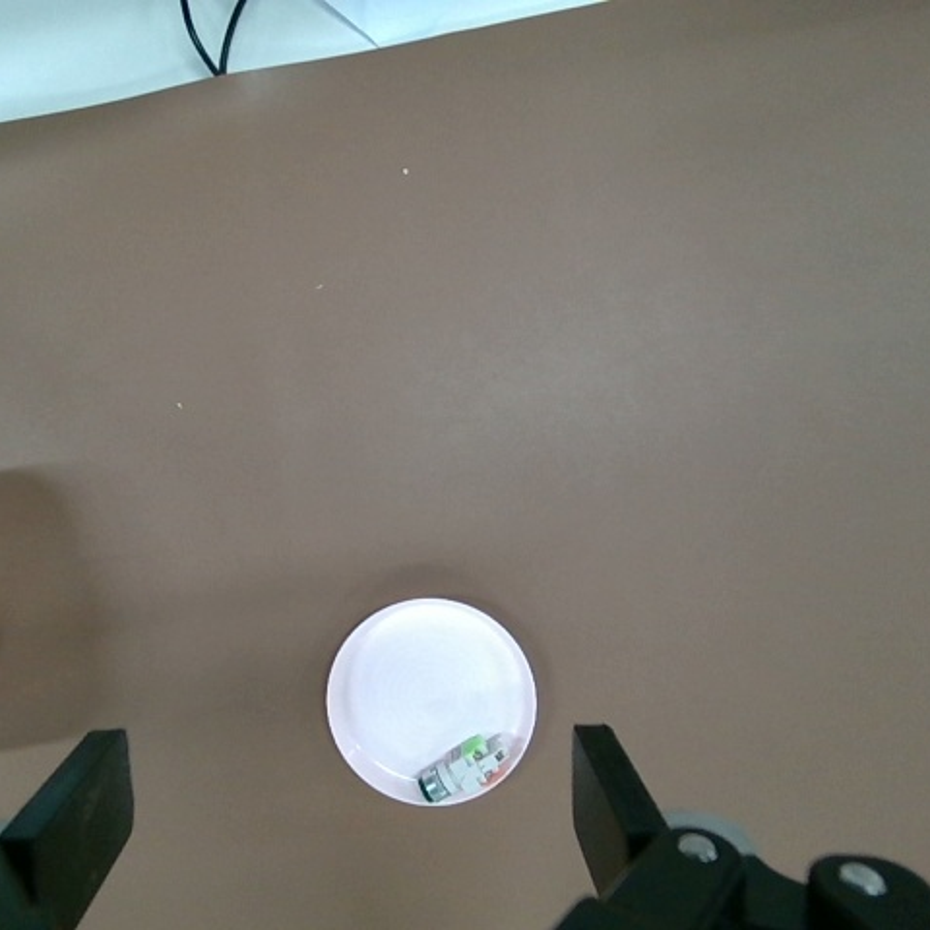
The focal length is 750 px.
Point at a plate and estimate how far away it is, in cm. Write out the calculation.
Position in the image: (429, 677)
Edge pixels: (328, 702), (535, 702)
Apparent size = 535 - 328 = 207 px
True size ≈ 18.2 cm
Depth = focal length * true size / apparent size = 750 * 18.2 / 207 = 65.9 cm
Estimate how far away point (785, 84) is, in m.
0.646
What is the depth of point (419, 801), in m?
0.652
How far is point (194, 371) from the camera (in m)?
0.684
